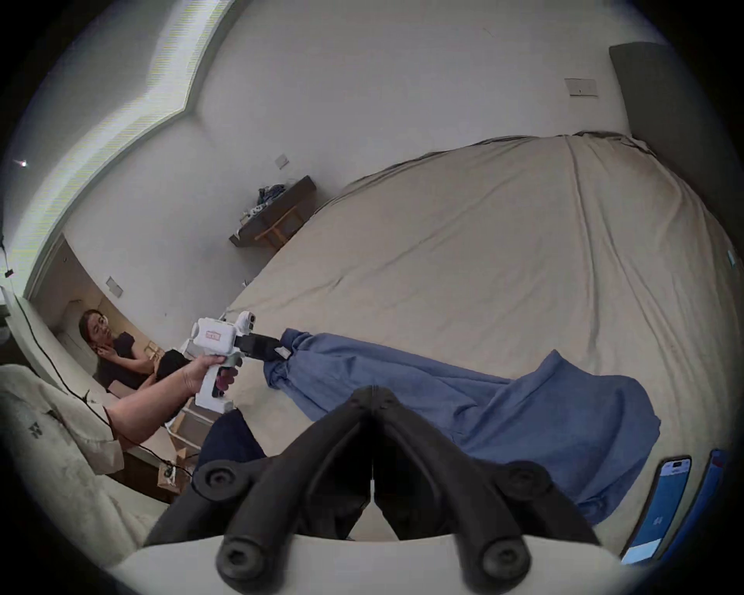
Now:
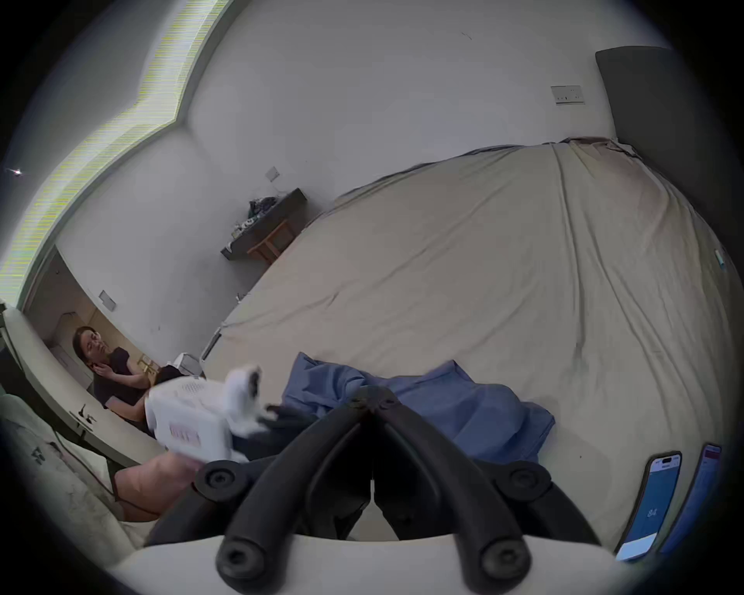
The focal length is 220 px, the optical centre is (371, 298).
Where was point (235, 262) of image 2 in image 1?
[242, 249]
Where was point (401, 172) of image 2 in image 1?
[411, 161]
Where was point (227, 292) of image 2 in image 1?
[234, 278]
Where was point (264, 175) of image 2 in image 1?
[274, 163]
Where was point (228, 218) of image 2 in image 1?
[237, 205]
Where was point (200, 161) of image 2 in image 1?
[209, 149]
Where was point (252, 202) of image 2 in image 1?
[262, 190]
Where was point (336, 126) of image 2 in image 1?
[347, 113]
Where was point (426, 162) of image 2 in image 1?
[438, 150]
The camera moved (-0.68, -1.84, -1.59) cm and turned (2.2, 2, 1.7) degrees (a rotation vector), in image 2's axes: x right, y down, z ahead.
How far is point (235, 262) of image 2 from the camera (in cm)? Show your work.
Match in image 1: (242, 249)
Lens distortion: too large to triangulate
Depth by eye ≈ 207.5 cm
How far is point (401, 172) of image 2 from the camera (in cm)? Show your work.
Match in image 1: (411, 161)
Lens distortion: too large to triangulate
Depth by eye ≈ 121.8 cm
